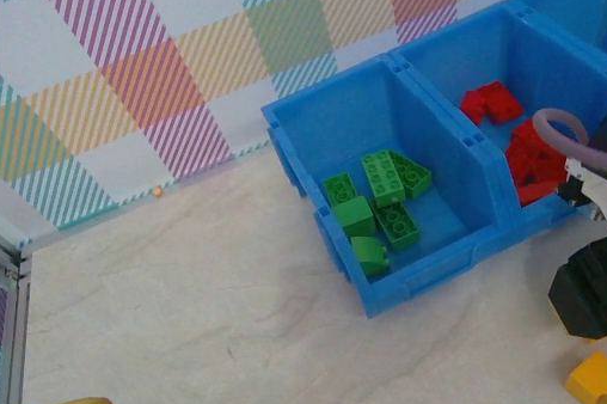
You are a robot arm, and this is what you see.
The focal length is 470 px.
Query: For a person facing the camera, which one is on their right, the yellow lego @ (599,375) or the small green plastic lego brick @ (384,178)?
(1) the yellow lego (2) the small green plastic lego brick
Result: (2) the small green plastic lego brick
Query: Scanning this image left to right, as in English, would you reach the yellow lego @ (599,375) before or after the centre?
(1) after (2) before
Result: (1) after
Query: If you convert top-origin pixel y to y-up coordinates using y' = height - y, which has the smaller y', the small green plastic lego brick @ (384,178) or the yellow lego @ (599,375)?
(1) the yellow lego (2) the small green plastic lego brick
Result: (1) the yellow lego
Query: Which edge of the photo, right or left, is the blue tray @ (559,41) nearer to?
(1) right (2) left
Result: (1) right
